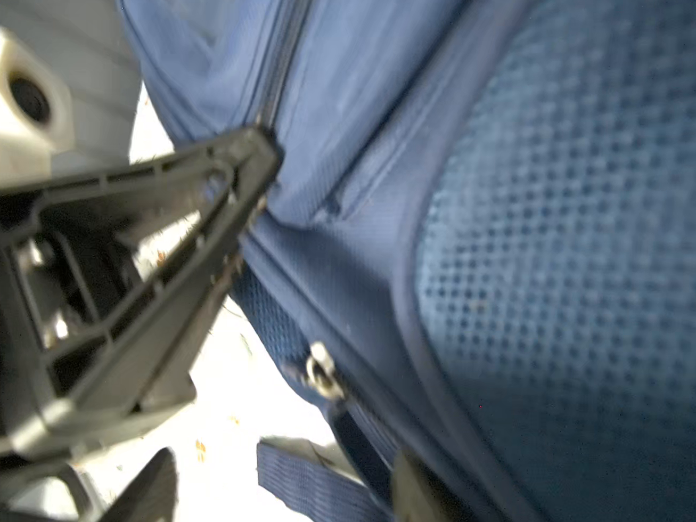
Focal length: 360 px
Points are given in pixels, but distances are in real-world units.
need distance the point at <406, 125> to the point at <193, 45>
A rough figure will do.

7 cm

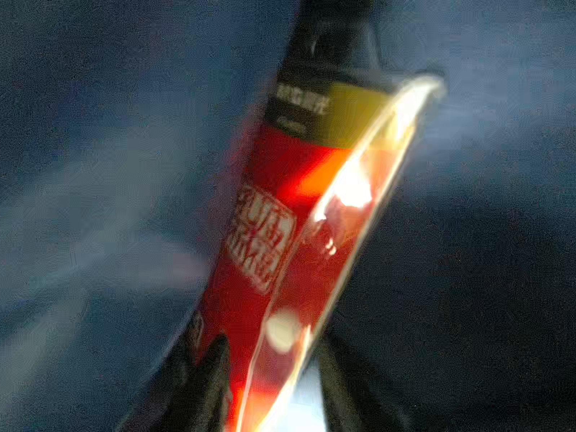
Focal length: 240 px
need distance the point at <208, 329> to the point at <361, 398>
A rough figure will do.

7 cm

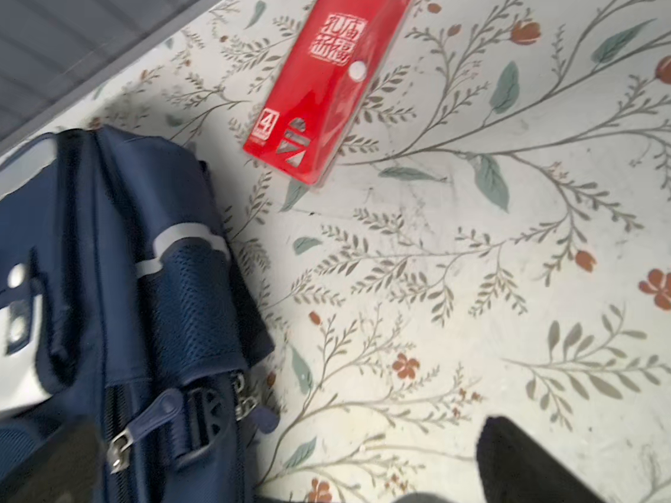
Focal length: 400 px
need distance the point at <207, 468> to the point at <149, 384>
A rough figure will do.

5 cm

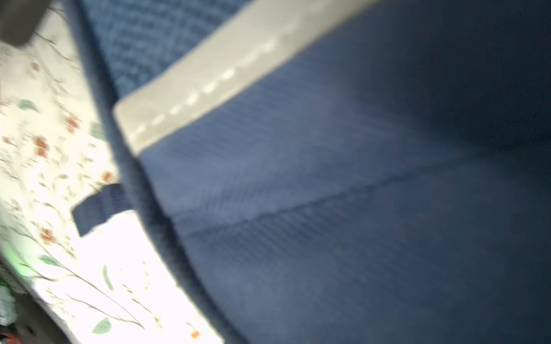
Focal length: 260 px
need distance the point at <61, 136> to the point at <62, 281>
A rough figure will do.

12 cm

